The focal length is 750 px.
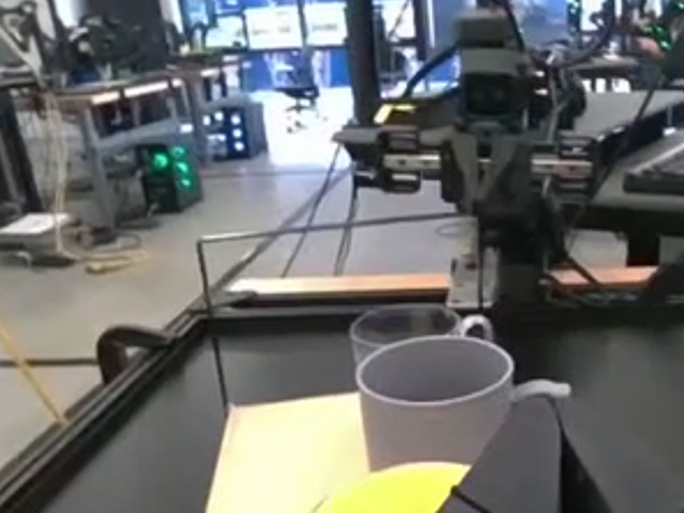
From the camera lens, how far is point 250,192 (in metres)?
5.201

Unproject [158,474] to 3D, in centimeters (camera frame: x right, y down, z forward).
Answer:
(-13.9, 17.1, 60.8)

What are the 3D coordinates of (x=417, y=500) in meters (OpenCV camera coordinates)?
(0.030, 0.098, 0.294)

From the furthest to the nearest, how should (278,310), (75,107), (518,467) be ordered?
(75,107) > (278,310) > (518,467)

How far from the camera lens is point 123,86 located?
4.871 metres

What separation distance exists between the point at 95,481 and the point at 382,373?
0.968ft

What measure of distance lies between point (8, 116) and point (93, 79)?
0.538 m

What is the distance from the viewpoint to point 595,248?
1.078 m

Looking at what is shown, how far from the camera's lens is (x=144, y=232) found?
4.966 m

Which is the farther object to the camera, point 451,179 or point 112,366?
point 112,366

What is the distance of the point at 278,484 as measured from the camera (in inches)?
19.17

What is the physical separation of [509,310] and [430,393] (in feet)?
1.279

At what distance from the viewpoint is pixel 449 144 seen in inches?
23.21

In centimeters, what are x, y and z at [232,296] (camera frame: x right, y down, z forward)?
(-12.9, 5.1, 96.4)

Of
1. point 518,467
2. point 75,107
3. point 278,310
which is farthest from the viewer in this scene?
point 75,107

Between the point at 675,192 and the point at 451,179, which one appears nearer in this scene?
the point at 451,179

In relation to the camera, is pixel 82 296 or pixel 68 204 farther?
pixel 68 204

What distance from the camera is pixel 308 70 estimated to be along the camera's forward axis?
17.544ft

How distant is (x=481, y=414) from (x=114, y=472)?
36.0 cm

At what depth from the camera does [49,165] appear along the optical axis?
4744mm

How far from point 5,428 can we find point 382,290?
7.102 ft

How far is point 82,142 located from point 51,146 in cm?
18.4

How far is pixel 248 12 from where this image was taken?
17.719 feet
